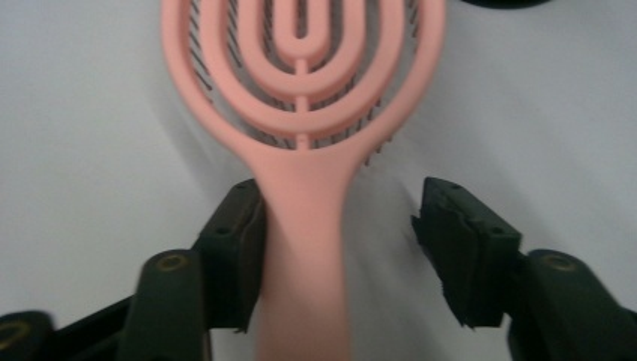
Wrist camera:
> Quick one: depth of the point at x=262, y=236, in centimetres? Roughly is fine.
7 centimeters
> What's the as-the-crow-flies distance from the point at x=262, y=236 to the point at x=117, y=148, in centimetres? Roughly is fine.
7 centimeters
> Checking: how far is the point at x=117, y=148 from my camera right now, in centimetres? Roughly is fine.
11 centimeters
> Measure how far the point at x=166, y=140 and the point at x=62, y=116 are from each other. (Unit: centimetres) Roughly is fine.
4 centimeters
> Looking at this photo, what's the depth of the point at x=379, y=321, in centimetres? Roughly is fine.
10 centimeters
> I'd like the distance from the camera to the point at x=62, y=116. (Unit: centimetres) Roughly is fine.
12 centimeters
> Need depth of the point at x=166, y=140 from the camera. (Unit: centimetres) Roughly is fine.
11 centimeters
